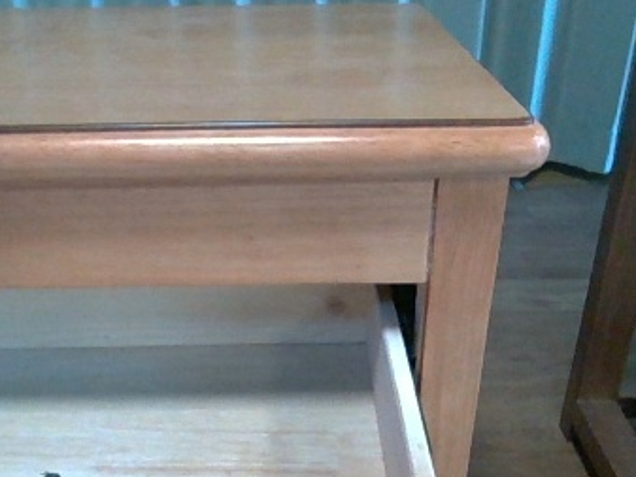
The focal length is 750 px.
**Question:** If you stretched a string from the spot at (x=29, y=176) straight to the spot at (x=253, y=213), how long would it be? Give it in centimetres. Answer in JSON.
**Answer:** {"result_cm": 11.2}

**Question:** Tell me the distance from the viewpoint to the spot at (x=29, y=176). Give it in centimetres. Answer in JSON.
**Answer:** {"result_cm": 37.2}

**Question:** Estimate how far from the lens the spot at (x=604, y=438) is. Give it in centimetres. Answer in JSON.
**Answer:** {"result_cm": 81.4}

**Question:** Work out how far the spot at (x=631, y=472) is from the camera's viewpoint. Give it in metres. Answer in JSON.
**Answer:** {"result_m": 0.764}

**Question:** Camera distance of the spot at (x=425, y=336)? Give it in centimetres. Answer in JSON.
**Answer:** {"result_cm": 43.2}

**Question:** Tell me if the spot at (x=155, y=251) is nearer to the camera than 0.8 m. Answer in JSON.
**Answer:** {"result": true}

